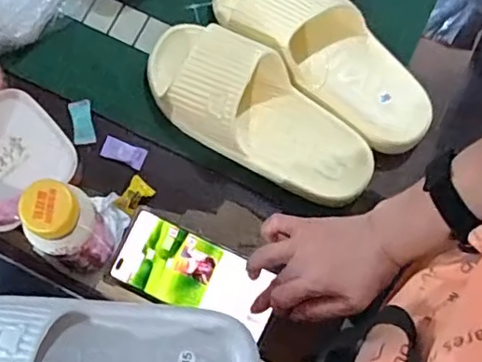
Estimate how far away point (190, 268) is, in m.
0.556
